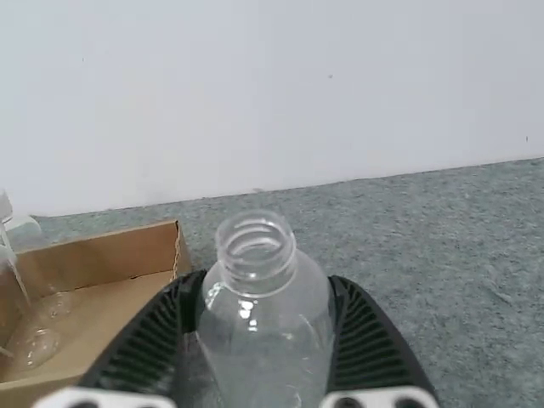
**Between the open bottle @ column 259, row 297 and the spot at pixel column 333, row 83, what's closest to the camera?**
The open bottle @ column 259, row 297

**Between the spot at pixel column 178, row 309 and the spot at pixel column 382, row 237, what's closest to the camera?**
The spot at pixel column 178, row 309

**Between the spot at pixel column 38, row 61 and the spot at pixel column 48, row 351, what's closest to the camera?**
The spot at pixel column 48, row 351

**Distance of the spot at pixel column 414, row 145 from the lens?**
Around 46.6 cm

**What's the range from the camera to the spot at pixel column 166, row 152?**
Around 46.8 cm

